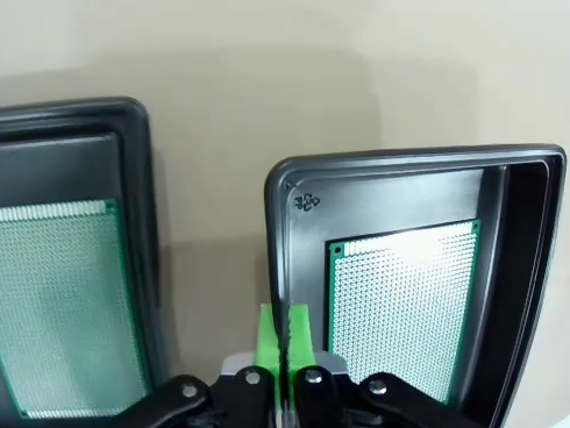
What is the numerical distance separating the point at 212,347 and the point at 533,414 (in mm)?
381

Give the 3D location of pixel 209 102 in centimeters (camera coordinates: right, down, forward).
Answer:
(-3.4, -5.0, 18.4)

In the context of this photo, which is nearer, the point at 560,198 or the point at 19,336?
the point at 560,198

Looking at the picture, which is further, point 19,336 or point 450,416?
point 19,336

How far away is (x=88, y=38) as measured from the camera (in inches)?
6.24

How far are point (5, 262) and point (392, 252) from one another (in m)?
0.173

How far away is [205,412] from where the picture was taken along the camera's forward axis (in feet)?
0.314

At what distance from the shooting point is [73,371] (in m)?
0.189

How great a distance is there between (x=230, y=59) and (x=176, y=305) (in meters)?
0.122

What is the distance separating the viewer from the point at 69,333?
184mm

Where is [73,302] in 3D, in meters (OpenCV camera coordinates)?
(-0.101, 0.043, 0.181)

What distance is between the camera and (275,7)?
18.3 cm

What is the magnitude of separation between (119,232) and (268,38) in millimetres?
113

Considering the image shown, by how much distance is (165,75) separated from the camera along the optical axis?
175mm

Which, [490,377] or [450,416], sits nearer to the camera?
[450,416]

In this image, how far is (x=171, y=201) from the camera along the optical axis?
0.621 feet

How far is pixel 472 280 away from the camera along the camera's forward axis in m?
0.179

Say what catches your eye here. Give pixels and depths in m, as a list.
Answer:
- thin green perforated circuit board (401, 307): 0.171 m
